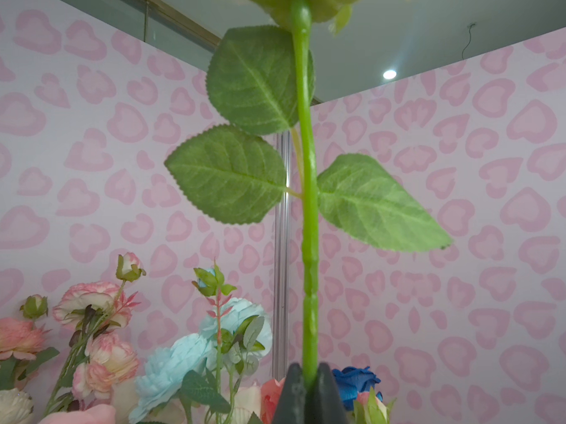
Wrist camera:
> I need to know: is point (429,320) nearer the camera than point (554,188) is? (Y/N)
N.
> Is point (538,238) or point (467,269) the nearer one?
Point (538,238).
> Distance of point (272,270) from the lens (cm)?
82.9 centimeters.
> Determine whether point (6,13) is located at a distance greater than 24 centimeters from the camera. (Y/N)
Y.
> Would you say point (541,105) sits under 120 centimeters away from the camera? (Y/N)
Y.
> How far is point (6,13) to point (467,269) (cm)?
87.9 centimeters.
